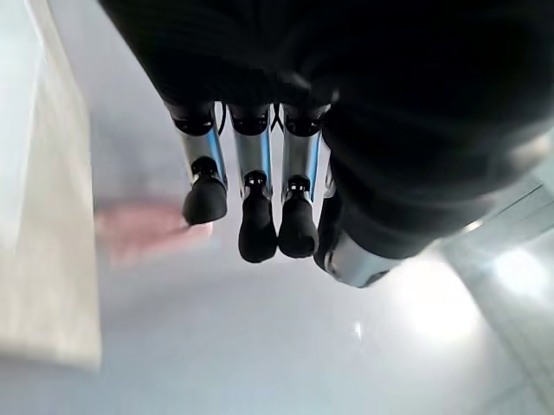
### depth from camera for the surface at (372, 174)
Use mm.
72 millimetres.

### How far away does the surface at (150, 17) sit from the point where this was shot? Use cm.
5.8 centimetres.

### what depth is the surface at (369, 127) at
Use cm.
6.1 centimetres.

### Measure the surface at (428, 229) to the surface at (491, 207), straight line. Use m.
0.017 metres.

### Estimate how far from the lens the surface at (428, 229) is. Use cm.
8.0 centimetres.

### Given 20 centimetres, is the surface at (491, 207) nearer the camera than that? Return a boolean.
True

